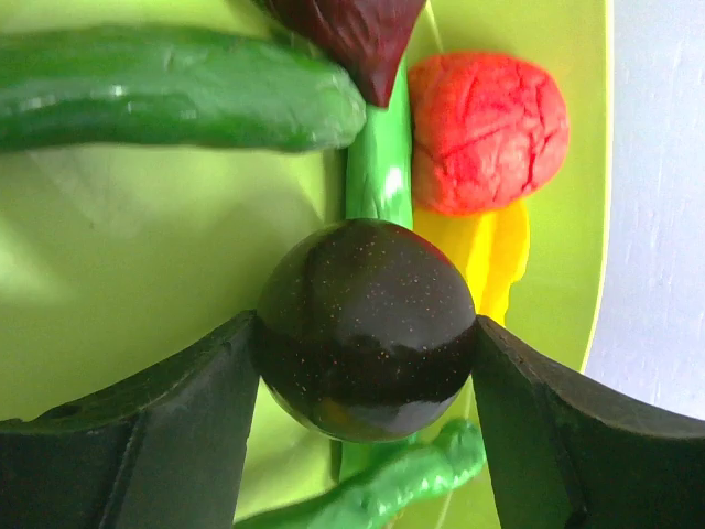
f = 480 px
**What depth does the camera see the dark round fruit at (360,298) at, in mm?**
118 millimetres

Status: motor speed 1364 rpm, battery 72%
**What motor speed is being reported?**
1364 rpm

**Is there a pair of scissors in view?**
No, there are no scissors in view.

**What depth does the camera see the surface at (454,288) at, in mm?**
130 millimetres

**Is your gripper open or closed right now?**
My gripper is partly open, with its fingers on either side of a dark round object.

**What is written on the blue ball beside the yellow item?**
The roundish item beside the yellow one is red, not blue, and no writing is visible on it.

